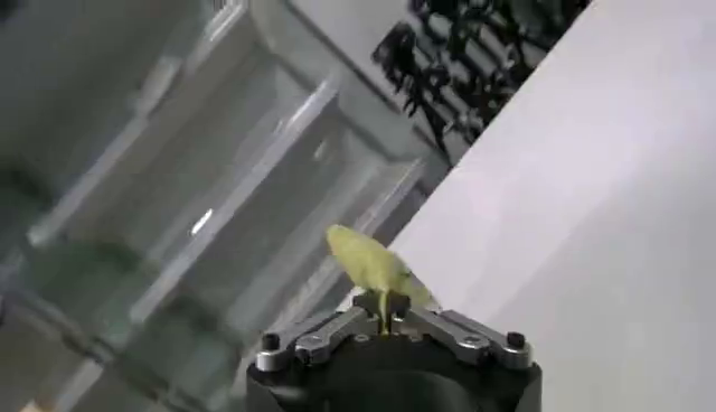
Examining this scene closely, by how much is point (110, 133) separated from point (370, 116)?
3.045ft

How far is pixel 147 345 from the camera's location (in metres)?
1.02

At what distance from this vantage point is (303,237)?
1455 millimetres

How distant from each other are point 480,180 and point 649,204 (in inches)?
11.05

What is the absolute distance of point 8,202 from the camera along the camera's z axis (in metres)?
1.23

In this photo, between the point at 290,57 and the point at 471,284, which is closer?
the point at 471,284

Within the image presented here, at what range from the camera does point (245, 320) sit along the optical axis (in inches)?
56.08

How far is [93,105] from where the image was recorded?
1.26 metres

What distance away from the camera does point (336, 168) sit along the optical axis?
146.3 centimetres

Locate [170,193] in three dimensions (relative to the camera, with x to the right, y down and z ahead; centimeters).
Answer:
(-70.6, -6.5, 137.6)

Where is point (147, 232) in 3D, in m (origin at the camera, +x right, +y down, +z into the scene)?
(-0.787, 0.080, 1.362)

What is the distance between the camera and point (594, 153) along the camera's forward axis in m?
0.38

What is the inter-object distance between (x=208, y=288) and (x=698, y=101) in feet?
4.70

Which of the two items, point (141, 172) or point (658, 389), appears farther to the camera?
point (141, 172)

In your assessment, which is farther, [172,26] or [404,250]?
[172,26]

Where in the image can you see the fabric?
(375, 269)

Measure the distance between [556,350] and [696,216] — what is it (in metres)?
0.13

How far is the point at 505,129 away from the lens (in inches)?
24.12
